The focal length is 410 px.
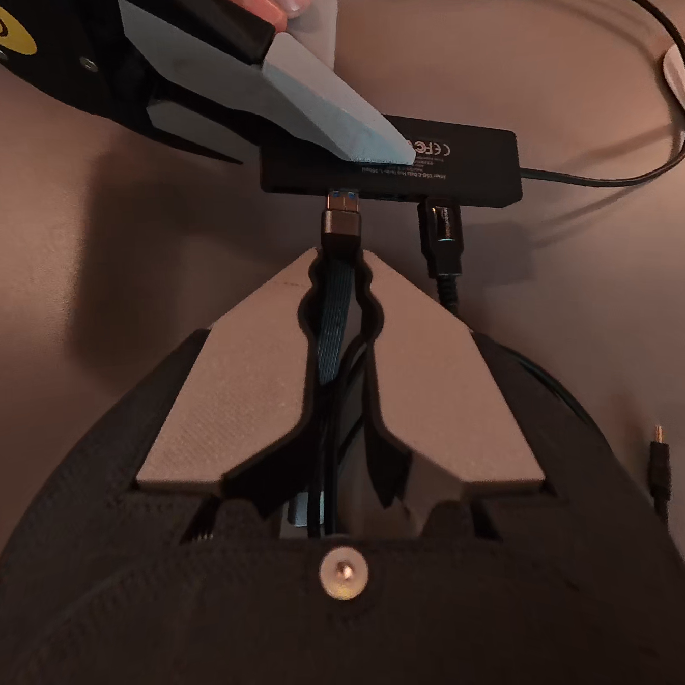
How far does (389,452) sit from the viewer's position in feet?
0.24

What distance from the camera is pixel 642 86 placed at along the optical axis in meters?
0.24

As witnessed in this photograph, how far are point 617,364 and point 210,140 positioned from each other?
0.22 m

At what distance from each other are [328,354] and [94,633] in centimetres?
12.2

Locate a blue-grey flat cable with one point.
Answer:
(335, 320)

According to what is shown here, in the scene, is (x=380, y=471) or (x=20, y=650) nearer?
(x=20, y=650)

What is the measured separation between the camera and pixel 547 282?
0.21 meters

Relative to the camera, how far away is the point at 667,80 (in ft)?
0.79

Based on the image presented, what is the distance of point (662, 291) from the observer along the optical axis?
221mm

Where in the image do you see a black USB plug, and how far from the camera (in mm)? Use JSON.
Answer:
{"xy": [440, 231], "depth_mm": 155}

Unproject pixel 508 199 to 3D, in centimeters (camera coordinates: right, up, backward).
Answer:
(6.9, 6.1, -16.3)

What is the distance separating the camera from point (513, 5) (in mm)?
243

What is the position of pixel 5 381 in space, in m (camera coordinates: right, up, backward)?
(-0.145, -0.014, -0.180)

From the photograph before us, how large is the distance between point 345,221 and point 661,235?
0.651 ft

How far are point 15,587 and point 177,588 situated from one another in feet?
0.07

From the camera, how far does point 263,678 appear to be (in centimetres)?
4.7

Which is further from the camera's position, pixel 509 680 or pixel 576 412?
pixel 576 412

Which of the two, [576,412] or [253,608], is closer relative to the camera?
[253,608]

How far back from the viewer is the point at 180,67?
11.7 centimetres

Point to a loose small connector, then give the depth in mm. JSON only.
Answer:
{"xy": [658, 458], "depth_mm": 197}
